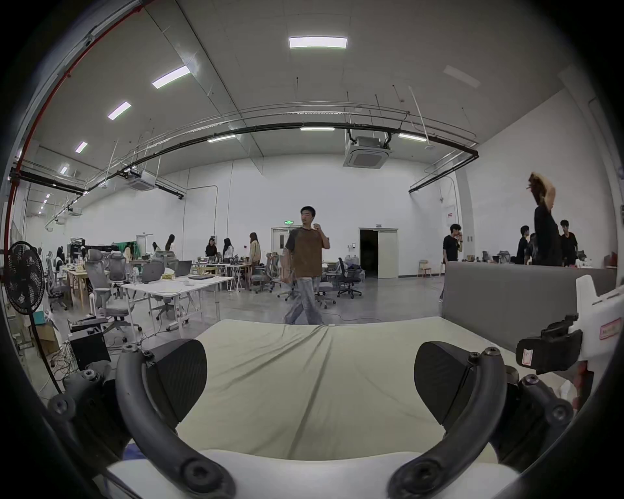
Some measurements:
Measured from the camera, the farther of the spot at pixel column 430, row 312 and the spot at pixel column 329, row 130 is the spot at pixel column 329, row 130.
From the viewpoint of this photo, the spot at pixel column 183, row 118 is 3.69 metres away.
The distance between the lens and the spot at pixel column 207, row 183 is 7.34 metres.
Weighing the spot at pixel column 330, row 205 against the spot at pixel column 413, row 314 for camera distance, the nearer is the spot at pixel column 413, row 314.
The estimated distance from the spot at pixel column 329, row 130 to the spot at pixel column 183, row 118 is 4.79 metres.
The scene depth at the spot at pixel column 195, row 321 is 2.46 metres.
The real-world distance between the spot at pixel column 330, row 205 and the spot at pixel column 207, row 183 is approximately 5.73 metres.
